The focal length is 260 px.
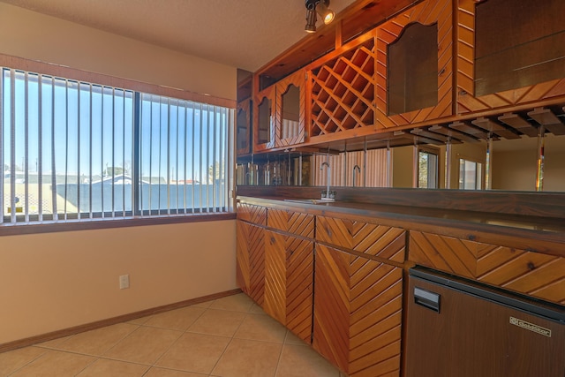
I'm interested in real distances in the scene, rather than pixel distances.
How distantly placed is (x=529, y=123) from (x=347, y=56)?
45.0 inches

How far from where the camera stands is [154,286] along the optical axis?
2.36 metres

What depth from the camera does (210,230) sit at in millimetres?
2641

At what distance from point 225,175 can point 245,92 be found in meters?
1.12

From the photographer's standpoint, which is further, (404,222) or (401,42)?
(401,42)

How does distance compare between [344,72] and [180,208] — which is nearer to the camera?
[344,72]

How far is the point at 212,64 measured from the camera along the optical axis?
265 cm

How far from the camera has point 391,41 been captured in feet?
5.04

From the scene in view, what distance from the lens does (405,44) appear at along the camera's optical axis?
4.98ft

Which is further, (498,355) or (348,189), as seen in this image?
(348,189)

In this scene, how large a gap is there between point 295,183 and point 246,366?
1716 mm

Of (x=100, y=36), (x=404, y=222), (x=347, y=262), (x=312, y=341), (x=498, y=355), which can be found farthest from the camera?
(x=100, y=36)

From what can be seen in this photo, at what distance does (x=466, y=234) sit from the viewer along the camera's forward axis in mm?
988

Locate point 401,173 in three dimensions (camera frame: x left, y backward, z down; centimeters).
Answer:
(-85, -185, -11)

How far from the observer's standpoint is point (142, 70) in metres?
2.29

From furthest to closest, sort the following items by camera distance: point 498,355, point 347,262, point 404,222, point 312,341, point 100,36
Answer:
point 100,36 → point 312,341 → point 347,262 → point 404,222 → point 498,355

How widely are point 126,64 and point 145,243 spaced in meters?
1.57

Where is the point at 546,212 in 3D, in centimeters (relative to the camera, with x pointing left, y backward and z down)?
(-123, -119, 11)

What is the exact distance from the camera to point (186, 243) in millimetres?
2510

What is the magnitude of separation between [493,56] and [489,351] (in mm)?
1263

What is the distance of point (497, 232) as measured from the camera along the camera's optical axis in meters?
0.91

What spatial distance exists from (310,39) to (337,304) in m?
2.08

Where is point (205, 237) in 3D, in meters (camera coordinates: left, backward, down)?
(0.79, -2.61, 0.49)
